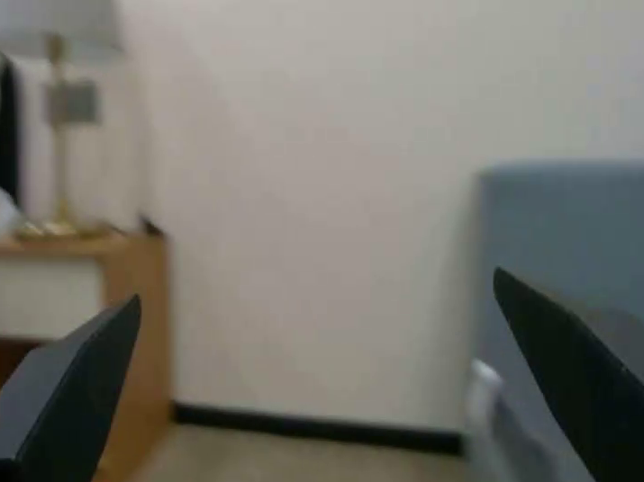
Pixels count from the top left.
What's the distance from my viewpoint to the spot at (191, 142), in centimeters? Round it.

120 centimeters

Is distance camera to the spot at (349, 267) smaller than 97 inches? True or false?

True

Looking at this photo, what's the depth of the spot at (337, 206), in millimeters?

1173 millimeters

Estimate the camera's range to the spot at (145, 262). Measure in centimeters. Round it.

109 centimeters

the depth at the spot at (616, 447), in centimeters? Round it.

9 centimeters

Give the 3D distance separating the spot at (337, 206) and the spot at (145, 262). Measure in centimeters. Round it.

50 centimeters

